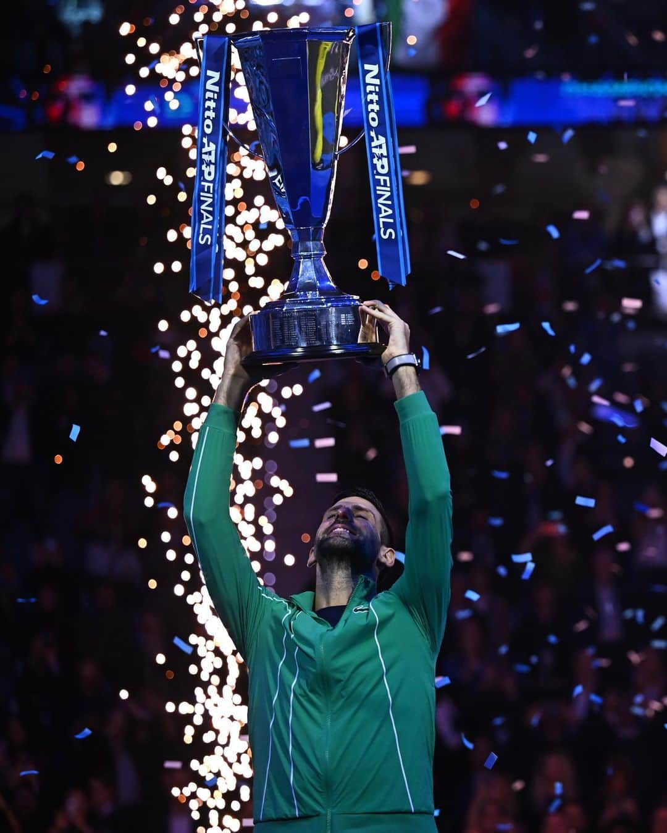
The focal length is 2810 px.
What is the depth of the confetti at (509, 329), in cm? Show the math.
Opposite edges: (494, 331), (520, 327)
Real size ~ 12.9 cm
Size in pixels = sqrt((520 - 494)**2 + (331 - 327)**2) = 26 px
Depth = focal length * real size / size in pixels = 2810 * 12.9 / 26 = 1394.2 cm
